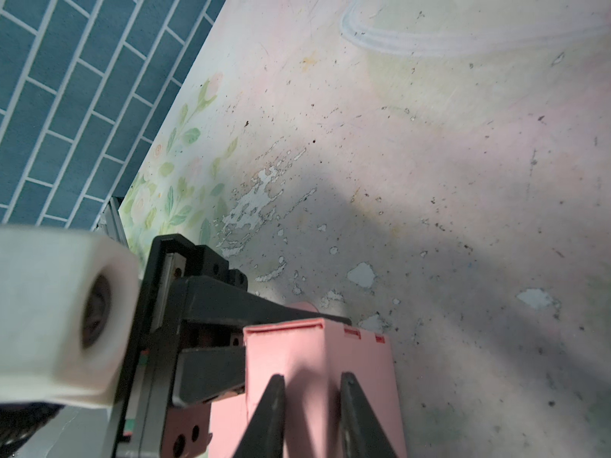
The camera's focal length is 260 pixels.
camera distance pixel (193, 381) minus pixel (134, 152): -44.2 centimetres
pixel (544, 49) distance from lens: 16.5 centimetres
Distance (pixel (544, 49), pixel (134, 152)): 63.4 centimetres
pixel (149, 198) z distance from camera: 45.7 centimetres
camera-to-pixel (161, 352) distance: 11.2 centimetres
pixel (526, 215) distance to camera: 14.8 centimetres
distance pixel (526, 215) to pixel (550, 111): 6.1 centimetres
